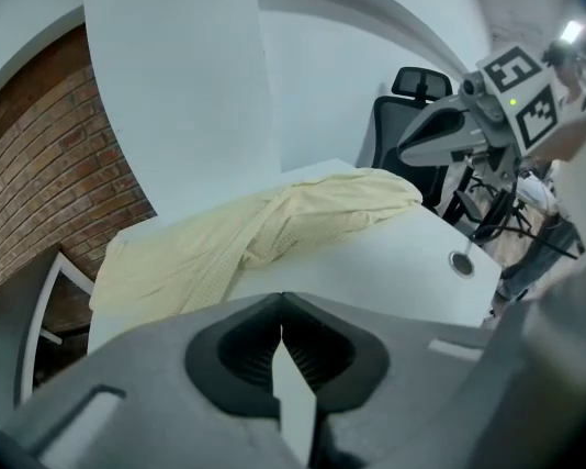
Distance of point (399,134) from the lens in millimetres? Number only.
756

If you measured straight from point (299,193) to point (224,102) with a ruler, what would you get in millimetres? Number only.
300

Find the depth of point (299,193). [millimetres] Number only.
416

Depth reading at point (320,62) in millimetres? Number only.
470

Compared with point (254,79), is point (289,73) closer to the camera?
no

